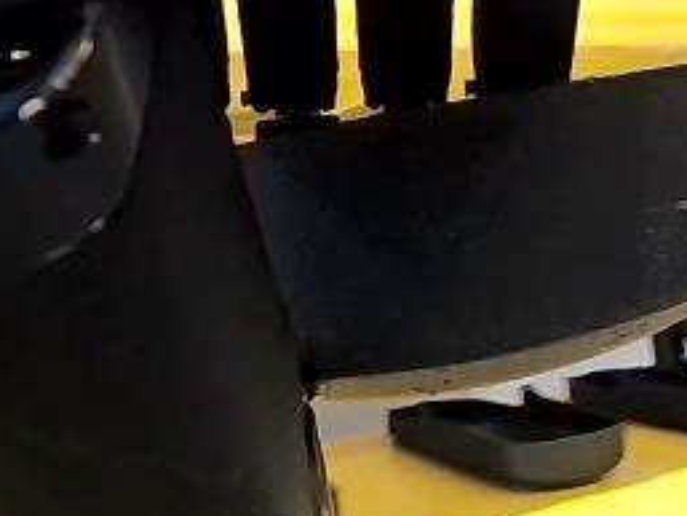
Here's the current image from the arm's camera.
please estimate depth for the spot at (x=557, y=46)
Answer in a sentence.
The distance between the lens and the spot at (x=557, y=46) is 13.0 centimetres.
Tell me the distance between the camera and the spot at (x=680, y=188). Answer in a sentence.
The camera sees the spot at (x=680, y=188) at a depth of 9.6 centimetres.
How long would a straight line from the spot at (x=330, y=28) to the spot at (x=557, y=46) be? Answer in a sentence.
The 3D distance between the spot at (x=330, y=28) and the spot at (x=557, y=46) comes to 3.8 centimetres.
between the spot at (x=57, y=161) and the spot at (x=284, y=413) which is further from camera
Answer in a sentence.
As for the spot at (x=57, y=161) and the spot at (x=284, y=413), the farther away is the spot at (x=284, y=413).
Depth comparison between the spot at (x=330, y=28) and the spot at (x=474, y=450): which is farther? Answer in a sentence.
As for the spot at (x=330, y=28) and the spot at (x=474, y=450), the farther away is the spot at (x=474, y=450).
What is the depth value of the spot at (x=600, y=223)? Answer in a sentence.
The photo places the spot at (x=600, y=223) at a depth of 9.2 centimetres.
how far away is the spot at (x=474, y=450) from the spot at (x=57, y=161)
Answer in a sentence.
The real-world distance between the spot at (x=57, y=161) and the spot at (x=474, y=450) is approximately 63.7 centimetres.
